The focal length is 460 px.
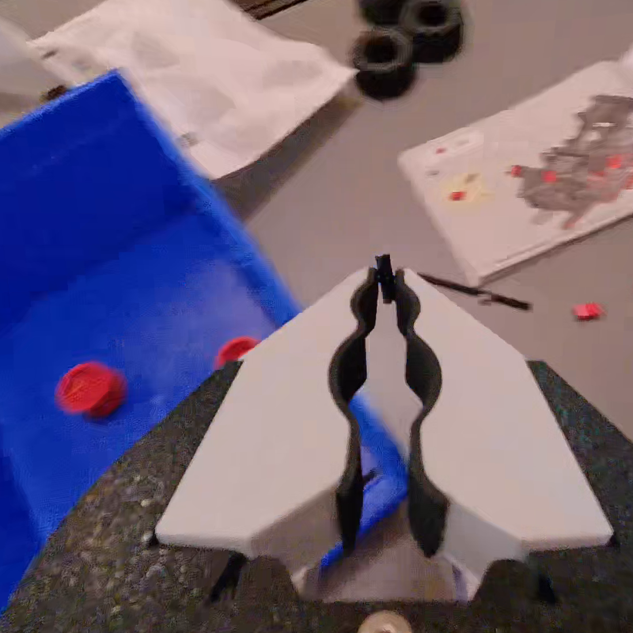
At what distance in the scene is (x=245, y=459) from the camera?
0.255 ft

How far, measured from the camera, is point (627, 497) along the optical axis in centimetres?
6.3

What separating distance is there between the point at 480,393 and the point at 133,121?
1.026ft

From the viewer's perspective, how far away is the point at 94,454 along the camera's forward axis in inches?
12.66

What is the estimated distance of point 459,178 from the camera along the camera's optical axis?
13.36 inches

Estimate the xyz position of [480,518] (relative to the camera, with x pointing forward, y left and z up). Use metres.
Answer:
(0.063, -0.024, -0.029)

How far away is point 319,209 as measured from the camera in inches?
14.07

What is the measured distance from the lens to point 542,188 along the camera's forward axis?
320 millimetres

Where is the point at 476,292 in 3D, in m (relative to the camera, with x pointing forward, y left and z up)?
(0.303, -0.113, 0.017)

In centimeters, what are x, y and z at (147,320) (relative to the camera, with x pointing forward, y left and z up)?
(35.0, 11.3, -0.3)

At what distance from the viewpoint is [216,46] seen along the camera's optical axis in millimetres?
372

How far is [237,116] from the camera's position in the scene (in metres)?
0.350

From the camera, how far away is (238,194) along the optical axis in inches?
14.88
